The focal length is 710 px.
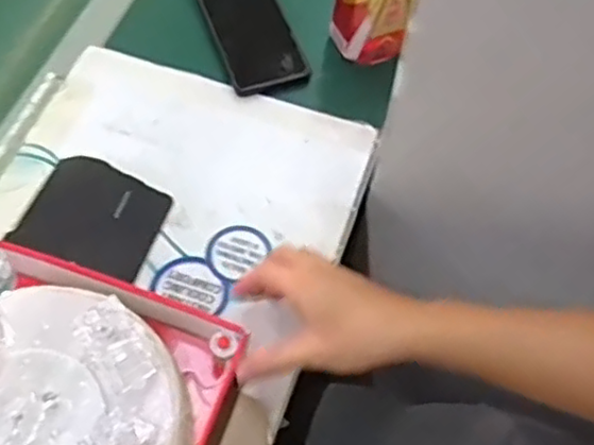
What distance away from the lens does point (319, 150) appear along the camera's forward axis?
658mm

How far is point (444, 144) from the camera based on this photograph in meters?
0.724

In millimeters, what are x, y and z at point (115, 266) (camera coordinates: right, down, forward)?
(-152, 36, 585)

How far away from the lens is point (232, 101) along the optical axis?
2.230 ft

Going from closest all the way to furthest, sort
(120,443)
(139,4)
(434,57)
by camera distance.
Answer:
(120,443) < (434,57) < (139,4)

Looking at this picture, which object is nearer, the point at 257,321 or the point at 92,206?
the point at 257,321

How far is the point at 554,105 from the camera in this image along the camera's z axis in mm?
627

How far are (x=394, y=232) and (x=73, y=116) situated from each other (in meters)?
0.367

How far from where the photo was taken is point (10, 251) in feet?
1.773

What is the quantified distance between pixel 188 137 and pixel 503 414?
14.27 inches

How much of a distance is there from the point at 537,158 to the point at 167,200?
0.344 m

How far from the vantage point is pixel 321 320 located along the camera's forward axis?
0.482m

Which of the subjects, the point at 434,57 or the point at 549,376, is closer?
the point at 549,376

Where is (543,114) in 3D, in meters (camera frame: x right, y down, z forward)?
(0.219, -0.097, 0.637)

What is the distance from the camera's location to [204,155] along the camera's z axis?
2.137 feet

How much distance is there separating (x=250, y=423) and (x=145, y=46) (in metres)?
0.400

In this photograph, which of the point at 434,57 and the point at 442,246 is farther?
the point at 442,246

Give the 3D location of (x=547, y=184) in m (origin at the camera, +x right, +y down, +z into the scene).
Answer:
(0.235, -0.036, 0.672)

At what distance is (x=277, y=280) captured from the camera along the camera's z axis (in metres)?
0.508

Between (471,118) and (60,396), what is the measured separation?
449mm

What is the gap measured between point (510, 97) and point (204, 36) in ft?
0.991

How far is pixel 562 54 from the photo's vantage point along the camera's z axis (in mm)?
590

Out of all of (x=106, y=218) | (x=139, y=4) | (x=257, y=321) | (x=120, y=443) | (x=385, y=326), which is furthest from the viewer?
(x=139, y=4)
